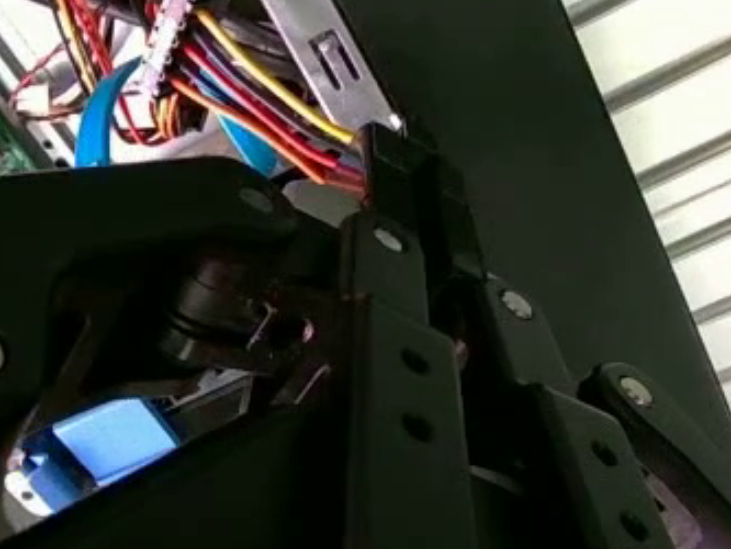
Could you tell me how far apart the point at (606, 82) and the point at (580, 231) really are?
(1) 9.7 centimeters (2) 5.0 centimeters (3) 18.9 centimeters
(3)
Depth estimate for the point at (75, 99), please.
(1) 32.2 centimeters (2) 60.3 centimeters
(1)
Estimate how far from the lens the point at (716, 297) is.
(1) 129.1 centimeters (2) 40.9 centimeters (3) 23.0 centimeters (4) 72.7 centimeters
(2)
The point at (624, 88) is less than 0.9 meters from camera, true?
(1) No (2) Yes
(2)
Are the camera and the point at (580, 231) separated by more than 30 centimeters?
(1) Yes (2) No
(2)
